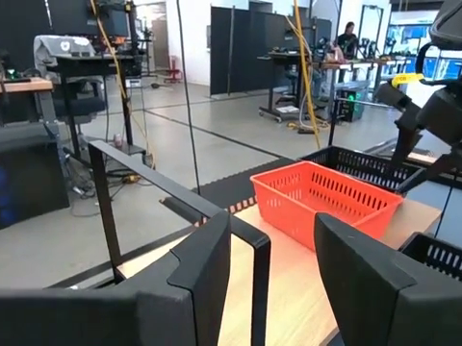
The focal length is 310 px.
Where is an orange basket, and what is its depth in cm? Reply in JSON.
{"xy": [302, 188], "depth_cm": 46.7}
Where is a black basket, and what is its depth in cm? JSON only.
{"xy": [460, 264], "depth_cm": 35.2}
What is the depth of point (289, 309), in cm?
27.5
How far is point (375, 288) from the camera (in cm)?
6.5
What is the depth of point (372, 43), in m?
4.298
